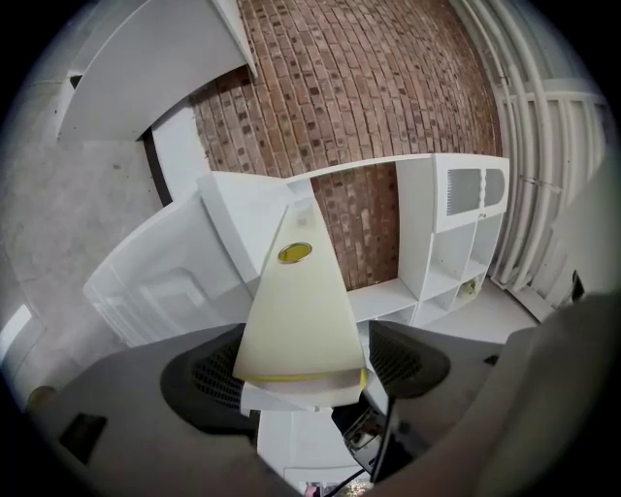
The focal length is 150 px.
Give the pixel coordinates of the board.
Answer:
[296,310]

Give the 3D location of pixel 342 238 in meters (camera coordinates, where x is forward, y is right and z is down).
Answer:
(0.840, 0.176, -0.055)

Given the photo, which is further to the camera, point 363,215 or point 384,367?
point 363,215

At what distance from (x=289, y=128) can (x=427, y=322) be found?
56.14 inches

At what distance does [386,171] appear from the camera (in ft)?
2.23

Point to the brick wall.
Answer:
(368, 87)

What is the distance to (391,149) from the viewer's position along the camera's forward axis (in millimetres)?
633

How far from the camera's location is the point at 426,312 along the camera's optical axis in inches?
33.67

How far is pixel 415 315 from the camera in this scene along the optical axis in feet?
2.41

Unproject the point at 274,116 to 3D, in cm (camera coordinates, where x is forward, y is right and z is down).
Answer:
(54.8, -17.7, -61.9)

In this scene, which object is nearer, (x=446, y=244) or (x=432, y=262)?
(x=446, y=244)

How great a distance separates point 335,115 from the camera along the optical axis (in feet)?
1.83

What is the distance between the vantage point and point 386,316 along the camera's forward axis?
3.057 feet

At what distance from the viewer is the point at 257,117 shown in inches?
21.36

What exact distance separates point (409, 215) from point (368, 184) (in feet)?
0.86

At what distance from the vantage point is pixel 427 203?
48.6 cm

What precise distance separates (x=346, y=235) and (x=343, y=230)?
39 millimetres

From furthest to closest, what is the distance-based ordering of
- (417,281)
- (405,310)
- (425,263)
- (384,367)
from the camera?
(405,310), (417,281), (425,263), (384,367)

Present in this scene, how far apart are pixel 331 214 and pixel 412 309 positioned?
0.72 metres
